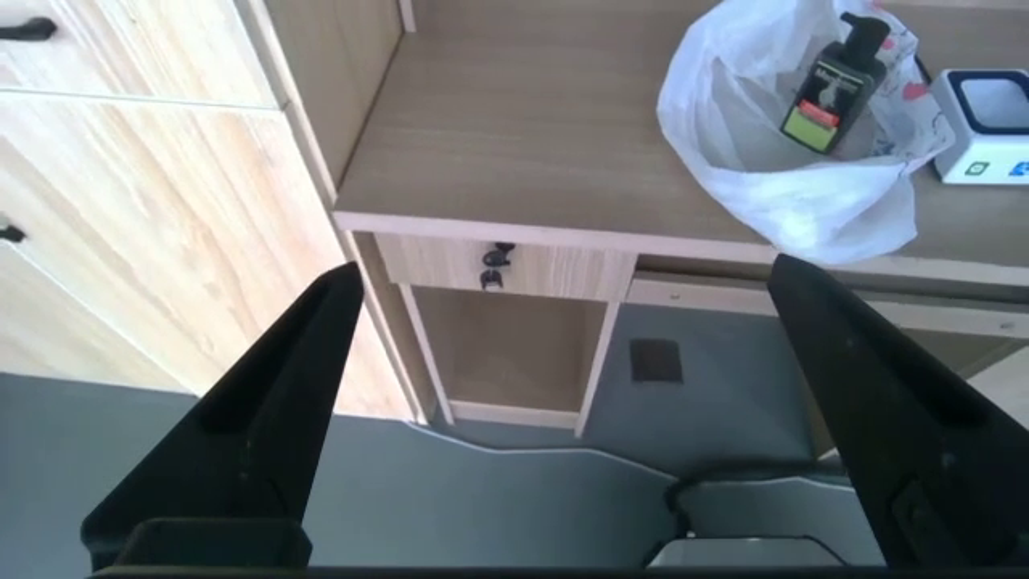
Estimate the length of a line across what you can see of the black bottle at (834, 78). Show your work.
Real span ≈ 6.2 cm
Edge pixels: (812, 65), (867, 98)
Span in pixels = √((867 - 812)² + (98 - 65)²) = 64 px
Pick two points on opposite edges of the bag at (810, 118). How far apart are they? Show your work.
Real span ≈ 25.7 cm
Edge pixels: (673, 62), (922, 165)
Span in pixels = √((922 - 673)² + (165 - 62)²) = 269 px
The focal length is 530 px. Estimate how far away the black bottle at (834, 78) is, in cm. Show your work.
Distance = focal length · real span / span in pixels = 530 · 6.2 / 64 = 51.3 cm
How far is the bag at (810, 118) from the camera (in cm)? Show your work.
Distance = focal length · real span / span in pixels = 530 · 25.7 / 269 = 50.6 cm
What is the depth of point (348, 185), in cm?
54.0
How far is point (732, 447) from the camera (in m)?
1.121
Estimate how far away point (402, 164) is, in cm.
55.7
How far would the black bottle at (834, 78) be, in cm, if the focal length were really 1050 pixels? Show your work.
Distance = focal length · real span / span in pixels = 1050 · 6.2 / 64 = 101.7 cm
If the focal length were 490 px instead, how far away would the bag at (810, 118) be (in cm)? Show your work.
Distance = focal length · real span / span in pixels = 490 · 25.7 / 269 = 46.8 cm
